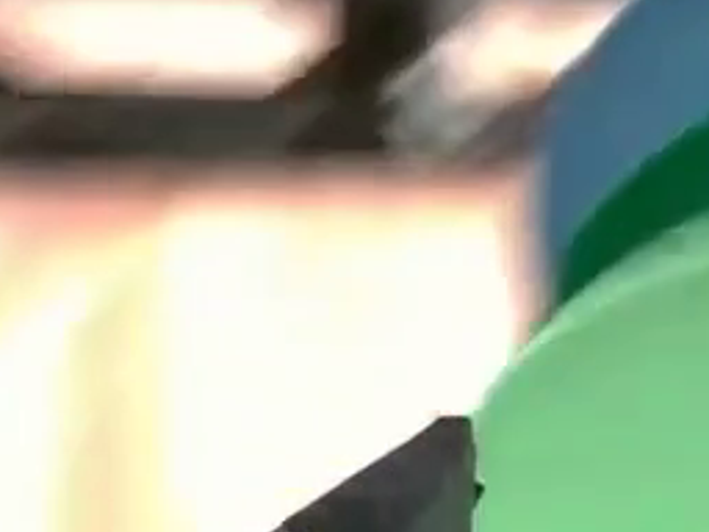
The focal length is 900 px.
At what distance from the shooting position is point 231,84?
0.526 meters

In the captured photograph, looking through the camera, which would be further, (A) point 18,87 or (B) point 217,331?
(A) point 18,87

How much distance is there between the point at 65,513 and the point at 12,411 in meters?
0.056

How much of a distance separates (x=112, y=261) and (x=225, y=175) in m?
0.087

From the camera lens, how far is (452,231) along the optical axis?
0.504 metres

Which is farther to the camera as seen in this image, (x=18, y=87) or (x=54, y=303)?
(x=18, y=87)

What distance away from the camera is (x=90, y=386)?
0.410 meters

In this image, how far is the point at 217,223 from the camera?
494 millimetres

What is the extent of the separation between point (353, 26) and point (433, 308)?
15.4 centimetres

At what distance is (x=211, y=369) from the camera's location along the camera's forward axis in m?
0.419

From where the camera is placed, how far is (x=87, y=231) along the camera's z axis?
18.92 inches

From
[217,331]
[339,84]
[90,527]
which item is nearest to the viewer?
[90,527]

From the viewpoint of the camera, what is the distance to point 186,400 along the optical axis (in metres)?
0.407

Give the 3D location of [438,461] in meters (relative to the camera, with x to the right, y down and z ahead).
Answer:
(0.008, 0.019, 0.087)

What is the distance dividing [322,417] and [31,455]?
11.3 cm

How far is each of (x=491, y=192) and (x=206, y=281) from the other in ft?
0.573

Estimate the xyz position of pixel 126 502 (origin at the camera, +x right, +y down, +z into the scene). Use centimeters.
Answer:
(-8.5, 9.2, 36.9)

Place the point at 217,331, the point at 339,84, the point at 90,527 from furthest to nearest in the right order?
the point at 339,84 > the point at 217,331 > the point at 90,527

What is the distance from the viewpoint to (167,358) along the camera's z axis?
42.4 cm

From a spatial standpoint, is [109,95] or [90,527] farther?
[109,95]

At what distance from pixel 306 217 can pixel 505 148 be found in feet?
0.412

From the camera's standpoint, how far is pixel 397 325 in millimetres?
449

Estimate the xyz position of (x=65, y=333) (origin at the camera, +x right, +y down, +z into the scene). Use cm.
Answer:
(-12.4, 3.1, 43.1)
